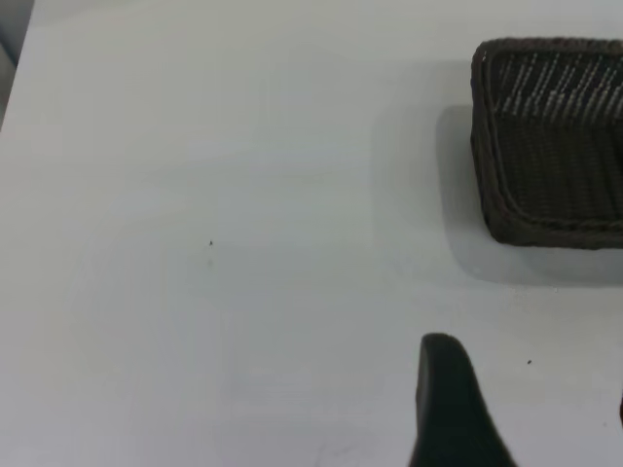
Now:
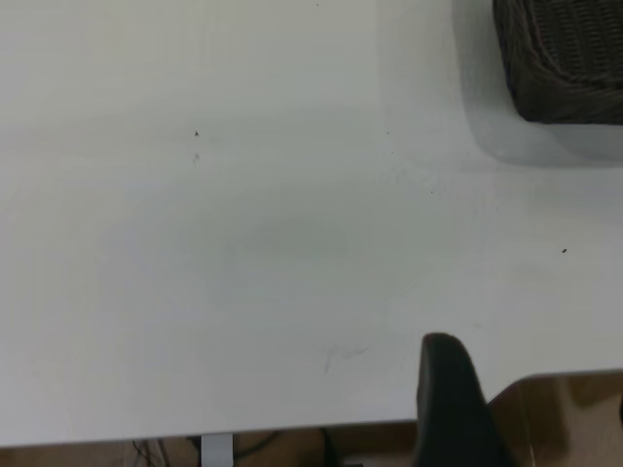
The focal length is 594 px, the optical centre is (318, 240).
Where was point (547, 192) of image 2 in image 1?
[516, 307]
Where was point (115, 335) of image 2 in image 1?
[126, 429]
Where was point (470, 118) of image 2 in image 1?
[449, 237]
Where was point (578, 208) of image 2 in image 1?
[544, 324]
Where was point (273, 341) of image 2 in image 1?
[267, 440]
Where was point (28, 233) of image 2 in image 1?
[53, 331]
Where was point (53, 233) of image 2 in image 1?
[75, 332]
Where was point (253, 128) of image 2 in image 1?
[258, 240]
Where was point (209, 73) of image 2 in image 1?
[222, 189]
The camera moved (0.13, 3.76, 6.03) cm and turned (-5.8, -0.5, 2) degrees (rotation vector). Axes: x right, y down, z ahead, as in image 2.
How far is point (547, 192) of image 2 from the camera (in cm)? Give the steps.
In image 1: (516, 307)
Lens distortion: small
Without the rotation = (516, 307) rotated by (5.8, 0.5, -2) degrees = (522, 240)
Shift in y = 240 − 192 = 48 px
Pixels from centre = 240 − 240 = 0 px
Depth = (focal length × move down − pixels from centre × move ahead) ÷ shift = (594 × 3.76 − 0 × 6.03) ÷ 48 = (2233.44 − 0) ÷ 48 = 2233.44 ÷ 48 = 46.5 cm
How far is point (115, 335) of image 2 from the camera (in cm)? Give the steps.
In image 1: (126, 429)
Lens distortion: small
Without the rotation = (126, 429) rotated by (5.8, 0.5, -2) degrees = (142, 370)
Shift in y = 370 − 335 = 35 px
Pixels from centre = 370 − 240 = 130 px
Depth = (focal length × move down − pixels from centre × move ahead) ÷ shift = (594 × 3.76 − 130 × 6.03) ÷ 35 = (2233.44 − 783.9) ÷ 35 = 1449.54 ÷ 35 = 41.4 cm
